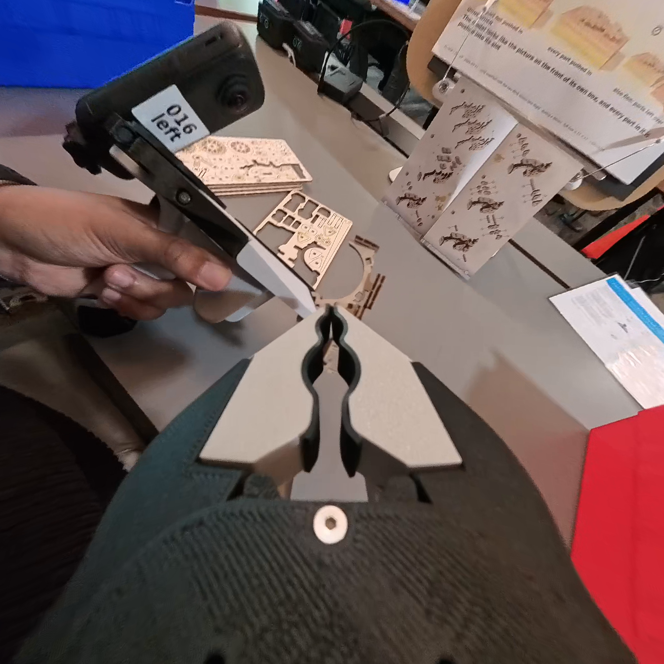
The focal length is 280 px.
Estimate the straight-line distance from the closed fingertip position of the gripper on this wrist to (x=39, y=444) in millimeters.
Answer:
189

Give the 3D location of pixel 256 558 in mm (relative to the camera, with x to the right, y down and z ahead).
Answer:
(-12, 37, 46)

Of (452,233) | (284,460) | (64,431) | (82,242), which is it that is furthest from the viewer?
(452,233)

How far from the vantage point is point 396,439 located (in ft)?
0.23

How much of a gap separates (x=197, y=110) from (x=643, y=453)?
44.6 cm

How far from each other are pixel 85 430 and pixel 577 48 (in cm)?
58.6

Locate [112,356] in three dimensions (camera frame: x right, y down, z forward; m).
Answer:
(-0.159, 0.018, 0.202)

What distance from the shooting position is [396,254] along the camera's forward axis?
1.239 feet

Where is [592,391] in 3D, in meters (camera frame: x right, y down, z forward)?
(0.339, 0.078, 0.363)

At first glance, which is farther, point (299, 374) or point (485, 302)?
point (485, 302)

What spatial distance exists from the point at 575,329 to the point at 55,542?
59.8cm

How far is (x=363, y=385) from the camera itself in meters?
0.09

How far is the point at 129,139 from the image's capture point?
15.2 centimetres

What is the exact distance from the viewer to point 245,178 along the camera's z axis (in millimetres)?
335

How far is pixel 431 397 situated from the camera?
0.08 m

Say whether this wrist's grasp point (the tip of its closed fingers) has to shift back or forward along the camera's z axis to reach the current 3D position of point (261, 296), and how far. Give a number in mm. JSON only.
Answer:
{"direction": "forward", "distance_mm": 45}

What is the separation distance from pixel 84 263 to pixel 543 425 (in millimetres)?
426

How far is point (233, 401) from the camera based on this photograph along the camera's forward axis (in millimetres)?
79

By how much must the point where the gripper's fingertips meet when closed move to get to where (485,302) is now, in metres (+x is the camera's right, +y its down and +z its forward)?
(0.213, -0.026, 0.235)

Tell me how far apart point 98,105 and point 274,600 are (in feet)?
0.80

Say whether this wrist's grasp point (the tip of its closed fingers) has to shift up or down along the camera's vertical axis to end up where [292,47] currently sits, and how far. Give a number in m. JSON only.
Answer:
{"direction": "up", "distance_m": 0.599}

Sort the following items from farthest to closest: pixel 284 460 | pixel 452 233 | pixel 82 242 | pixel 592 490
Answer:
pixel 452 233
pixel 592 490
pixel 82 242
pixel 284 460

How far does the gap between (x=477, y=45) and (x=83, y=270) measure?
464mm

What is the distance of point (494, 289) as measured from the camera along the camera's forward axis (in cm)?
41.2

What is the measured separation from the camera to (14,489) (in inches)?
5.45

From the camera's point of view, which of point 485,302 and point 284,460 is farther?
point 485,302
